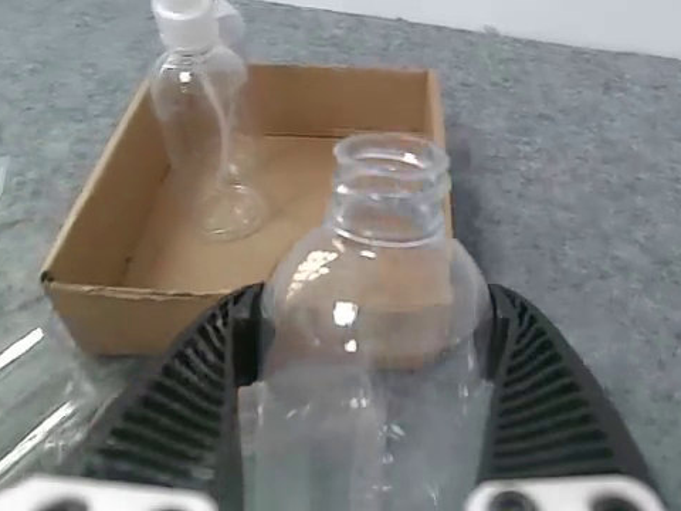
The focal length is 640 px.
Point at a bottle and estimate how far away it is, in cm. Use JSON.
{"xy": [199, 78], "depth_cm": 26.6}
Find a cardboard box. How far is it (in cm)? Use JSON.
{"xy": [129, 276], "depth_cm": 30.6}
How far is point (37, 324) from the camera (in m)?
0.28
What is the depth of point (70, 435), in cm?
24.9
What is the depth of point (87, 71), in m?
0.43
